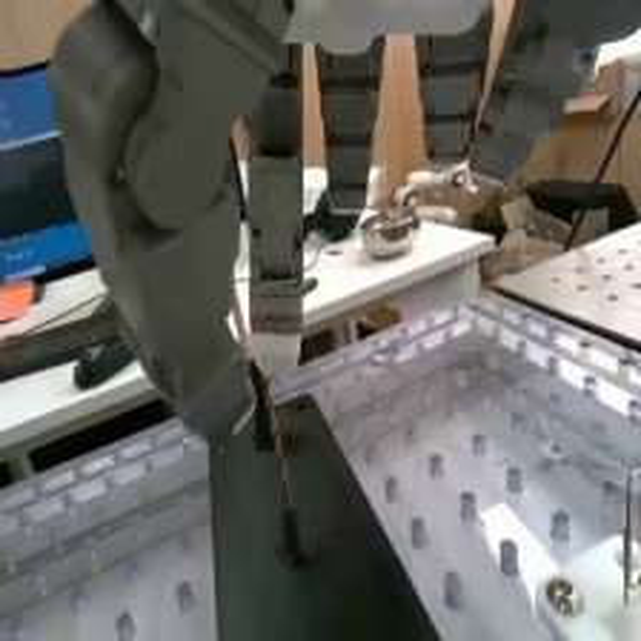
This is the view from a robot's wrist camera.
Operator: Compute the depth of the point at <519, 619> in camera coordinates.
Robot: about 12.9 cm
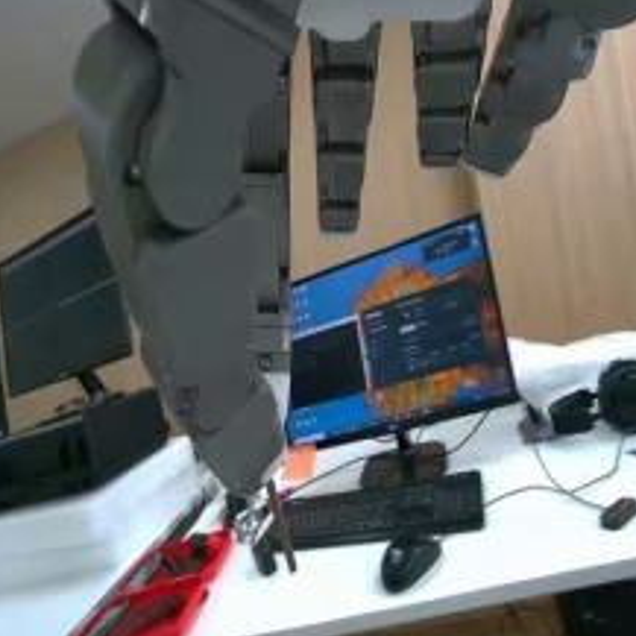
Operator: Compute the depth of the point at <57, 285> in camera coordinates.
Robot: about 115.7 cm
